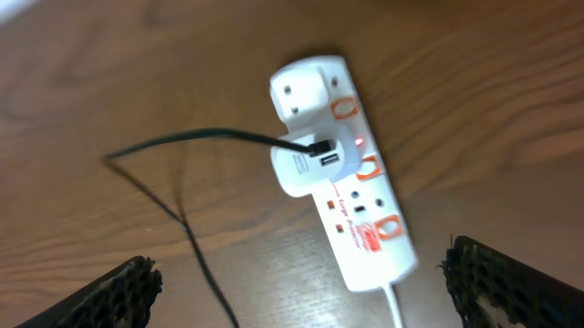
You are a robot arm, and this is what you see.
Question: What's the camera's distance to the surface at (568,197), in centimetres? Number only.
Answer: 24.0

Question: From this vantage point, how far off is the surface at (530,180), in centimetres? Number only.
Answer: 24.5

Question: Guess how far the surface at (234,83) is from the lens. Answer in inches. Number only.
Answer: 11.8

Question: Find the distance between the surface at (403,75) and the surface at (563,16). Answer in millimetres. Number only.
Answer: 122

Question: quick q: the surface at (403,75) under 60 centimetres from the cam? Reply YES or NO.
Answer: YES

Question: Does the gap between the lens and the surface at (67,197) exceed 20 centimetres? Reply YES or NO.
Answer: YES

